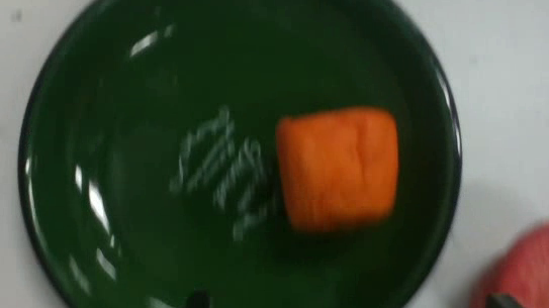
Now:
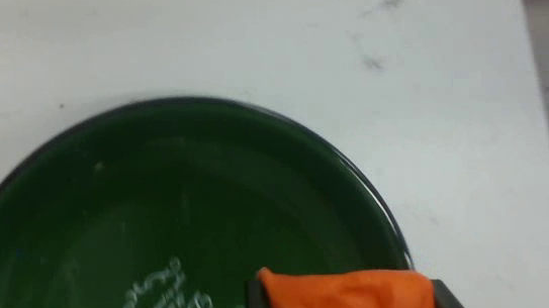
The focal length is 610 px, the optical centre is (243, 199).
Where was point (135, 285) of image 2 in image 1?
[189, 134]
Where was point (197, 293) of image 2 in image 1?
[246, 140]
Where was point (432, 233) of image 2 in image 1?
[477, 78]
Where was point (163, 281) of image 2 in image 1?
[214, 131]
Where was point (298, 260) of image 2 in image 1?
[343, 106]
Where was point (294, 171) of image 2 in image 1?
[339, 17]
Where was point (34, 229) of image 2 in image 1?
[93, 83]
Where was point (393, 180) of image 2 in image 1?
[439, 27]
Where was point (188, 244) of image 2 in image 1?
[237, 96]
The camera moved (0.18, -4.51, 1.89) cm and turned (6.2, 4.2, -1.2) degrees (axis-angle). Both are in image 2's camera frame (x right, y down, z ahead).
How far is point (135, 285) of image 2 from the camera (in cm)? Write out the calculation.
Same point in image 1: (189, 134)
Lens distortion: small
Corrected for the turn = (189, 134) rotated by (-6.2, -4.2, 1.2) degrees = (145, 198)
Disparity in y = 198 - 285 = -87 px
Pixels from centre = 198 - 199 = -1 px
Depth = (focal length × move down - pixels from centre × move ahead) / disparity = (610 × (-4.51) - (-1) × 1.89) / (-87) = (-2751.1 - (-1.89)) / (-87) = -2749.21 / (-87) = 31.6 cm
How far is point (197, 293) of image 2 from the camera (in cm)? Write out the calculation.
Same point in image 1: (246, 140)
Lens distortion: small
Corrected for the turn = (246, 140) rotated by (-6.2, -4.2, 1.2) degrees = (202, 206)
Disparity in y = 206 - 293 = -87 px
Pixels from centre = 206 - 199 = 7 px
Depth = (focal length × move down - pixels from centre × move ahead) / disparity = (610 × (-4.51) - 7 × 1.89) / (-87) = (-2751.1 - 13.23) / (-87) = -2764.33 / (-87) = 31.8 cm
